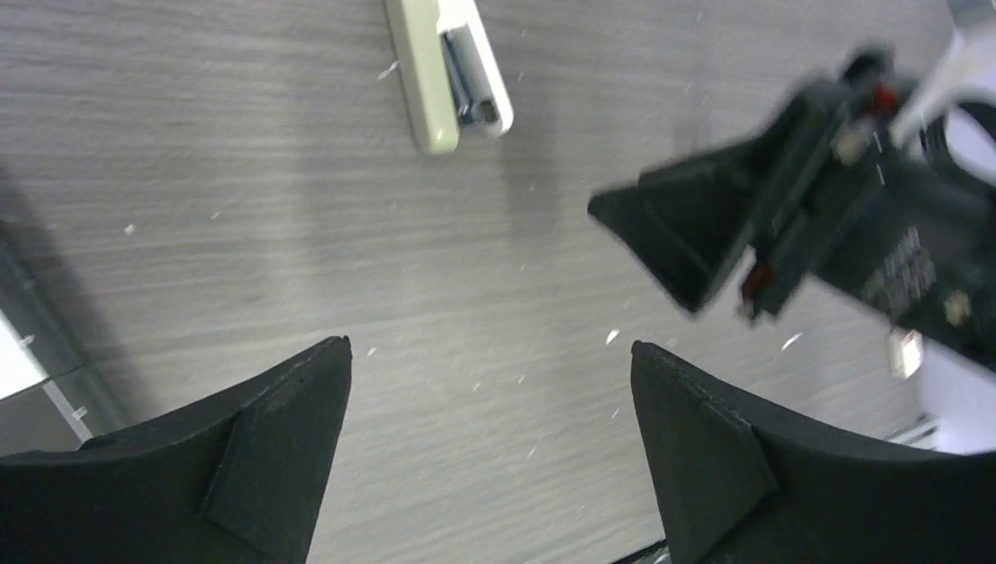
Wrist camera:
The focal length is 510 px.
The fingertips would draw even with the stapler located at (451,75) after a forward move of 7.4 inches.
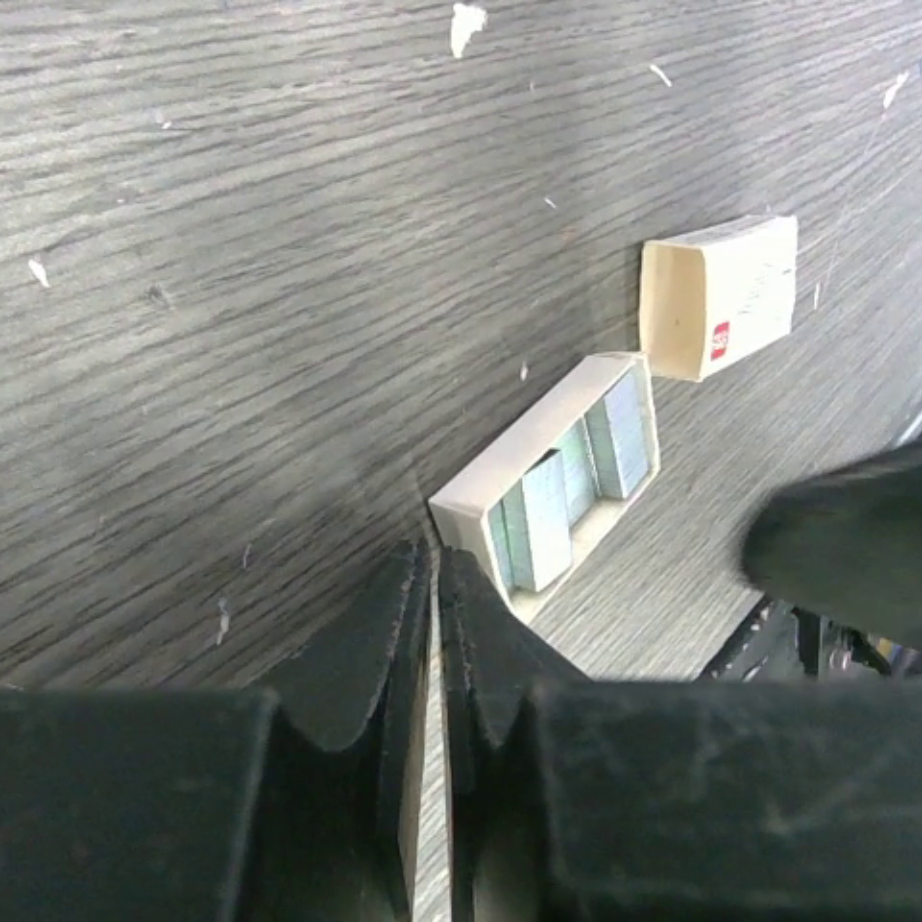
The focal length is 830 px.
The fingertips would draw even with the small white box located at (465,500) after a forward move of 0.4 inches.
